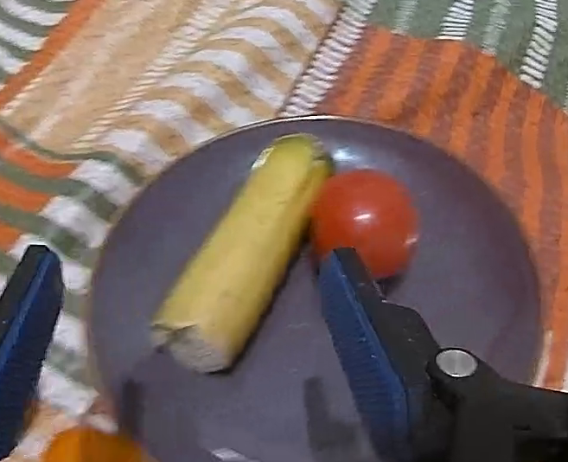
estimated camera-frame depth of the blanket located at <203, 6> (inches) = 13
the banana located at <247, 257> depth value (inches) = 8
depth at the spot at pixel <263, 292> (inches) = 8
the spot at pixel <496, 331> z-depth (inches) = 8
